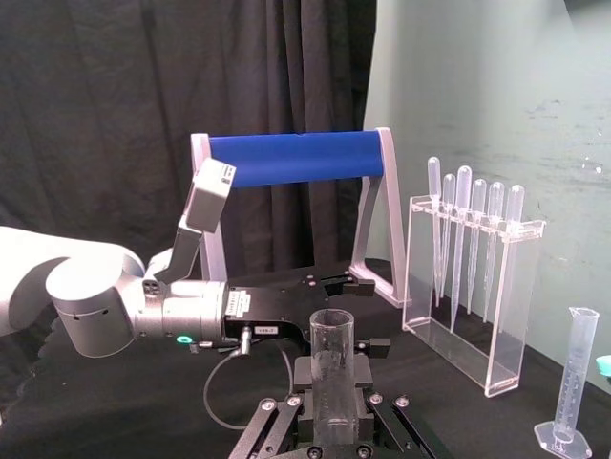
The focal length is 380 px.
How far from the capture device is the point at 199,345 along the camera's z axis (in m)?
0.36

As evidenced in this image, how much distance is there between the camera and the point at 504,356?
0.40 metres

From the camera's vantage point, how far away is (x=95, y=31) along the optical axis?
3.238ft

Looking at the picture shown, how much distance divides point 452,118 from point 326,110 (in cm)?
35.1

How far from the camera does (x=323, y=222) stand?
917mm

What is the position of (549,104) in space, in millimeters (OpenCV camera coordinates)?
(459, -250, 712)

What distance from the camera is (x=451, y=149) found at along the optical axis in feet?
3.23

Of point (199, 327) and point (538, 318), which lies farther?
point (538, 318)

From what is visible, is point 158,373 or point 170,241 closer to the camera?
point 158,373

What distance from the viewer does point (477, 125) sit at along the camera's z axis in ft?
2.90

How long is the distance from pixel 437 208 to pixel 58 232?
1.11m

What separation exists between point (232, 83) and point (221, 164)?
895 millimetres

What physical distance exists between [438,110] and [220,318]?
89.7 centimetres

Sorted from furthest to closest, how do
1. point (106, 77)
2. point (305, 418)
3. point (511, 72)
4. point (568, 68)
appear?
point (106, 77), point (511, 72), point (568, 68), point (305, 418)

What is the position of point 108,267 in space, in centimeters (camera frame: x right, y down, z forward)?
(-18.0, 2.8, 33.5)

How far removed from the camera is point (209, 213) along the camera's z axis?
27.1cm

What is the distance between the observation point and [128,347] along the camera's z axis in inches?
20.31

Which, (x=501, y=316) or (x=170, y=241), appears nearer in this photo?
(x=501, y=316)

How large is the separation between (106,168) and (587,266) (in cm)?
119.4

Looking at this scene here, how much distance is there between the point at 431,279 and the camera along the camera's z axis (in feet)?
1.75

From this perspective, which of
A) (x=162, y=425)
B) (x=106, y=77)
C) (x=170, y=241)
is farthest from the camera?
(x=170, y=241)

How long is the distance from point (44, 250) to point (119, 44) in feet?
2.87

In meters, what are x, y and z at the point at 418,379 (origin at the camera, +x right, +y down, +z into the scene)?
(0.128, 0.168, 0.438)
